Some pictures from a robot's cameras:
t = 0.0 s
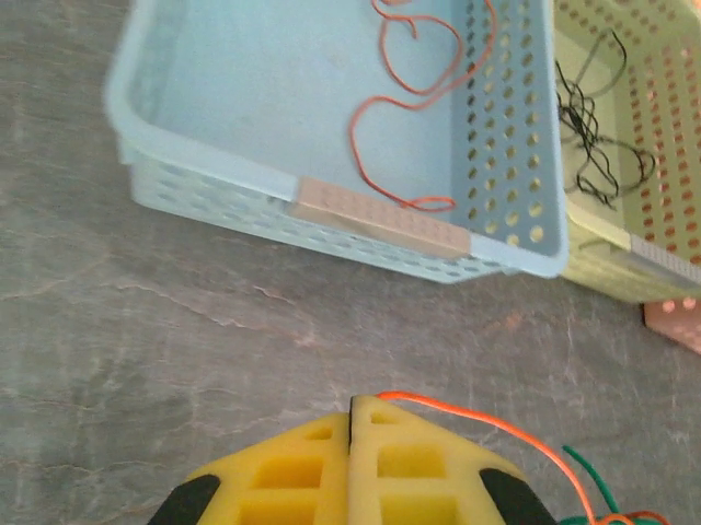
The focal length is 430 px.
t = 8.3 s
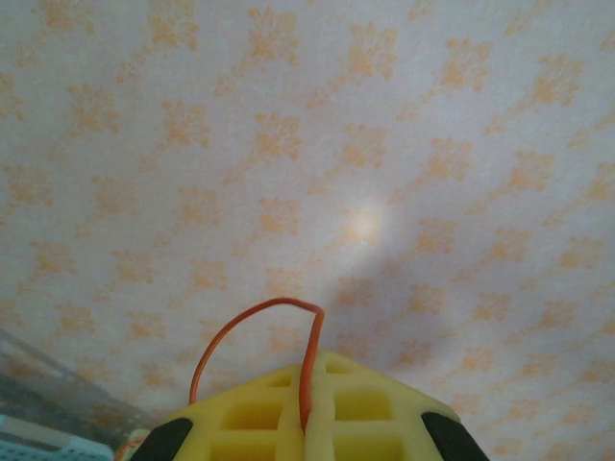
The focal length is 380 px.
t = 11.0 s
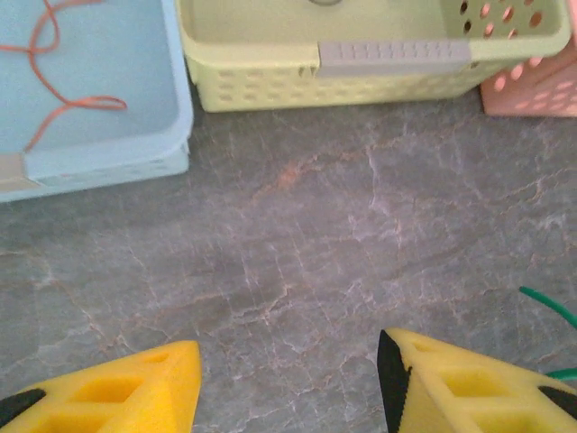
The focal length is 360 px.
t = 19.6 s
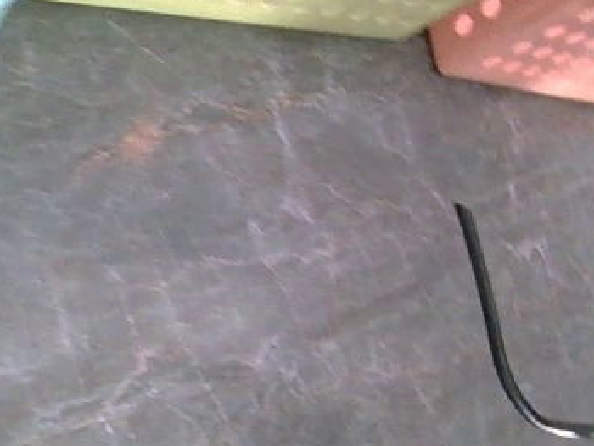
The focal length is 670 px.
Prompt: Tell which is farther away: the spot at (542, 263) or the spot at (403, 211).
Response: spot at (542, 263)

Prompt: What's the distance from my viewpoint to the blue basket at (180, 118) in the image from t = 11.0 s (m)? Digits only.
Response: 0.144

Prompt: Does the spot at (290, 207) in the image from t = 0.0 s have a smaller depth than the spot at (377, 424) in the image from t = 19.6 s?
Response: Yes

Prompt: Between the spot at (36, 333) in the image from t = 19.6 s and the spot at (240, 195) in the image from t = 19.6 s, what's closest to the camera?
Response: spot at (36, 333) in the image from t = 19.6 s

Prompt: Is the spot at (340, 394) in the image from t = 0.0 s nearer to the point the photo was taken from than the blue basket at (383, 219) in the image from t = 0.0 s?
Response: No

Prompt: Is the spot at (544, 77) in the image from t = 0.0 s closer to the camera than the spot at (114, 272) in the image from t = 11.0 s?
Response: No

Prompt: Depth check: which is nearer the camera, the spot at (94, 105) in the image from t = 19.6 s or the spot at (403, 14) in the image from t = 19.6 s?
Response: spot at (94, 105) in the image from t = 19.6 s

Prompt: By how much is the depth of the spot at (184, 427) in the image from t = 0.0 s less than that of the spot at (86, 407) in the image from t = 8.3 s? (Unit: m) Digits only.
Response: 0.385

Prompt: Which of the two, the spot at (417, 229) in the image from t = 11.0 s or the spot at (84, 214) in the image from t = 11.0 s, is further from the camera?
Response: spot at (417, 229) in the image from t = 11.0 s

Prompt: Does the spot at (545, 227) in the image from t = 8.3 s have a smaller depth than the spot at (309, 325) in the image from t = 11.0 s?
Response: No

